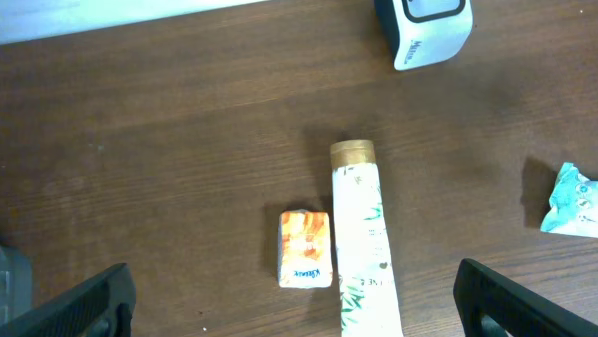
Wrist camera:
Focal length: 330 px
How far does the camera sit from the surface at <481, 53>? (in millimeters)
It's about 430 mm away.

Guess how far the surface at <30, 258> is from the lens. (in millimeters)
Its depth is about 354 mm.

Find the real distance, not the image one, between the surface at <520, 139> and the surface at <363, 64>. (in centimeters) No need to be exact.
Close to 22 cm.

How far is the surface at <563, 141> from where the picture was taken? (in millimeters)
It's roughly 401 mm from the lens.

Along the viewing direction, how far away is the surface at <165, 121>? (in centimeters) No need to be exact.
About 40 cm from the camera.

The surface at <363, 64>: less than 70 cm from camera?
Yes.

